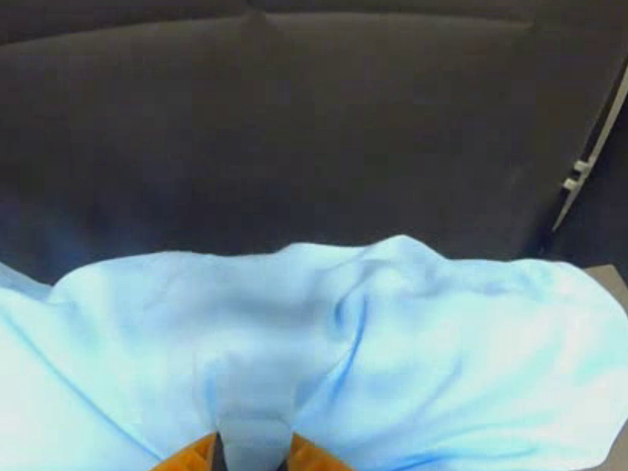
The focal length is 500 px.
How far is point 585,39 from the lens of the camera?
0.521 metres

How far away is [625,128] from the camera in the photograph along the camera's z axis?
0.631m

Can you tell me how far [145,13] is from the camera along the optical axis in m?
0.425

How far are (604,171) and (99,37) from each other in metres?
0.722

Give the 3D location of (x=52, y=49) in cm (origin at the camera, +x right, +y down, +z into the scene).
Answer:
(-25.9, -21.9, 42.9)

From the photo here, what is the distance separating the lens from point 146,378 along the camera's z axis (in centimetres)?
15.2

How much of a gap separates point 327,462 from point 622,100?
0.731 m

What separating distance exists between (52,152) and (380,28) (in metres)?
0.398

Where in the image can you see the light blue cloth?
(117, 353)

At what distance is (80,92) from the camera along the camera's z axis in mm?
472

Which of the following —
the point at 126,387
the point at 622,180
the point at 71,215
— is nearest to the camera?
the point at 126,387

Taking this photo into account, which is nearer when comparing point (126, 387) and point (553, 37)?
point (126, 387)

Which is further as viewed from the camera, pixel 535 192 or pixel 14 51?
pixel 535 192

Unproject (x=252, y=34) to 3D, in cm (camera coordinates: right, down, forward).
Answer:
(-5.7, -23.1, 46.5)

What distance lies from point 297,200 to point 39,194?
328 mm

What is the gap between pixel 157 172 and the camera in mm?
568

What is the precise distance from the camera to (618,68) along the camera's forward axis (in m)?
0.560

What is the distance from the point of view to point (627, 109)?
619 millimetres
